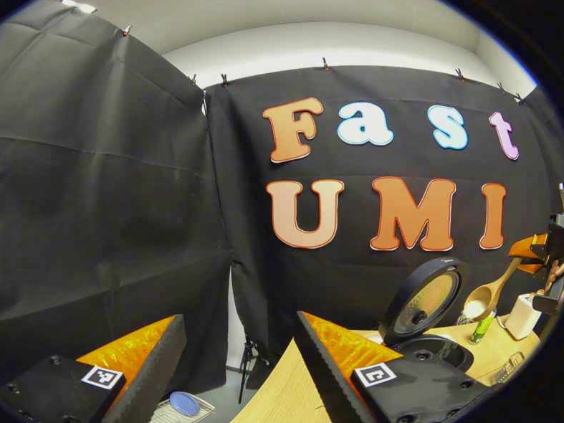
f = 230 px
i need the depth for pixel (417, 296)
About 41.0 centimetres.

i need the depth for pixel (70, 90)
About 29.4 centimetres.

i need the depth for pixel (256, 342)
About 112.1 centimetres.

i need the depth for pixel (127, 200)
About 51.2 centimetres.

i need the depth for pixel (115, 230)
About 45.8 centimetres.

